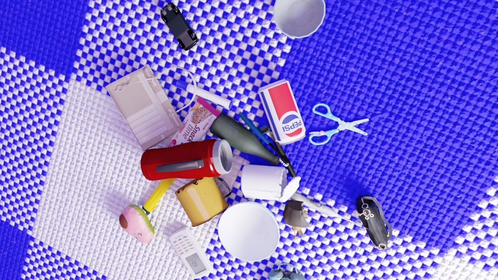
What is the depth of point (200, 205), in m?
0.808
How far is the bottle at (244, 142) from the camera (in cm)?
82.1
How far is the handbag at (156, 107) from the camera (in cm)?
84.1
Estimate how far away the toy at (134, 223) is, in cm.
93.2
